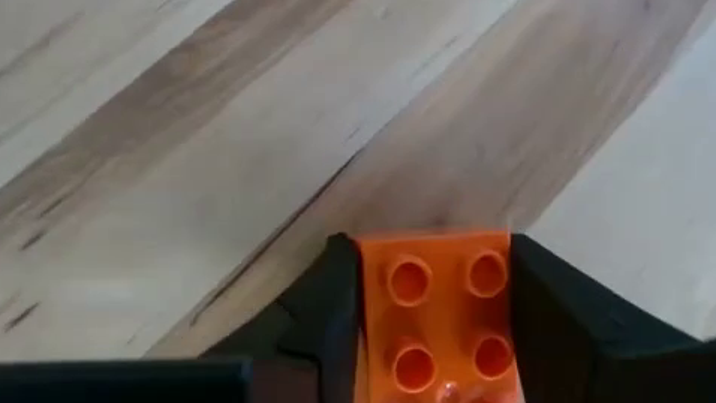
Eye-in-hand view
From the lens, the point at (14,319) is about 9.3 centimetres away.
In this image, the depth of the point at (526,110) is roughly 10.9 centimetres.
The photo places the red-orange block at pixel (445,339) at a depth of 9.1 centimetres.
